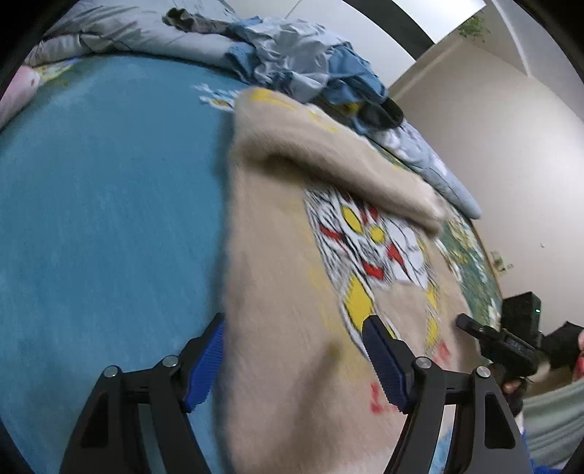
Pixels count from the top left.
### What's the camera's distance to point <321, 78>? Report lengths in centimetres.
29.5 cm, roughly.

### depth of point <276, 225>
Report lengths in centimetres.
Looks like 14.8 cm.

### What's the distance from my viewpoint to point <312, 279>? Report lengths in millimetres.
Its depth is about 138 mm.

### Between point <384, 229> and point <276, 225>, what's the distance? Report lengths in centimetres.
I'd say 13.8 cm.

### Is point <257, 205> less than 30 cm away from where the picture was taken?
Yes

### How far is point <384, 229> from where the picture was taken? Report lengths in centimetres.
Its depth is about 23.1 cm.

